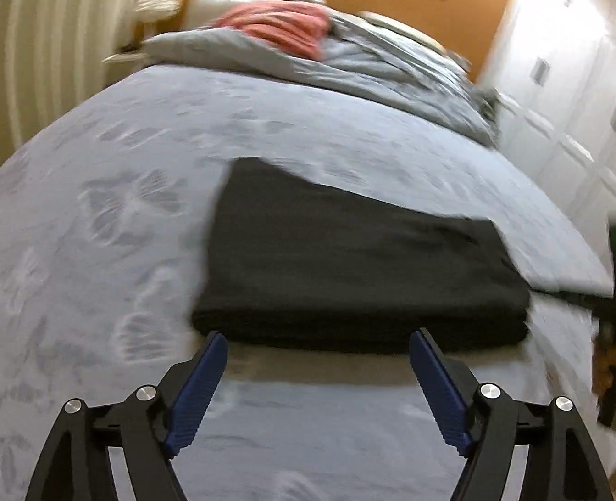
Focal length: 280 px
From the lens, the pink blanket at (281, 28) is about 875 mm away.
The depth of the rumpled grey duvet at (341, 62) is 1035 mm.
The depth of the black pants at (355, 268) is 217 mm.
From the viewpoint of this photo, the point at (88, 234) is 208 mm away.
Behind the point at (535, 395), at a greater camera distance, sits the grey bedspread at (88, 191), by 46 mm.
